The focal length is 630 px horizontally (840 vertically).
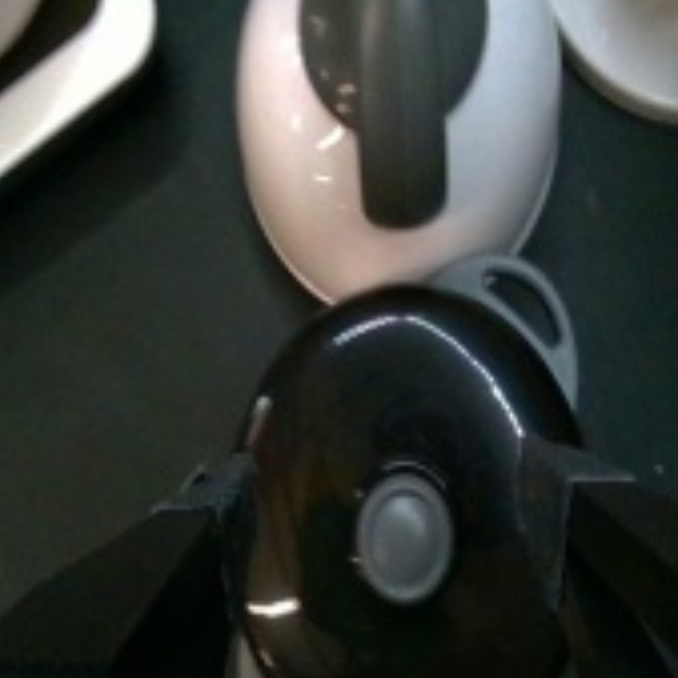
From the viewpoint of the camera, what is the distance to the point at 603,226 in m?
0.249

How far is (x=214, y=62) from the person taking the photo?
27.2 cm

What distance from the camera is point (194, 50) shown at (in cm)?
27.4

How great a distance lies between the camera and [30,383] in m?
0.265

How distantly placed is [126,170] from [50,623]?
21.3 cm

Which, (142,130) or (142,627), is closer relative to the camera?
(142,627)

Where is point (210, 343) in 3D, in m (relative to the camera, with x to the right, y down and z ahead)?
(-0.052, 0.002, 0.259)

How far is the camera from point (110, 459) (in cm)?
25.8

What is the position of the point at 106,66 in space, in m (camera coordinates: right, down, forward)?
(-0.085, -0.074, 0.237)

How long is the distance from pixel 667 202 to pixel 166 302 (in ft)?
0.668

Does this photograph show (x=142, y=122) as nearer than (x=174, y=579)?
No

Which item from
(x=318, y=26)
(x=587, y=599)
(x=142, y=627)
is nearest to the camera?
(x=142, y=627)

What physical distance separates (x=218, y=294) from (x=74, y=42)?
8.7cm

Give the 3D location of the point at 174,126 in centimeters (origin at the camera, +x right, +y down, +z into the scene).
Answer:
(-6.9, -6.6, 27.1)

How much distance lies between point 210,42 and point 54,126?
71 millimetres

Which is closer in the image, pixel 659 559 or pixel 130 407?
pixel 659 559

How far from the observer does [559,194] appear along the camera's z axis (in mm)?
252

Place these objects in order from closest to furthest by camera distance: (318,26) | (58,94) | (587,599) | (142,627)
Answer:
(142,627)
(587,599)
(318,26)
(58,94)

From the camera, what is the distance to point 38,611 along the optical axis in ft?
0.272

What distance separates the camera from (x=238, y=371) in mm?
257

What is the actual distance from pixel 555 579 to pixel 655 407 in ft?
0.462

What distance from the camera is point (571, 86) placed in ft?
0.835
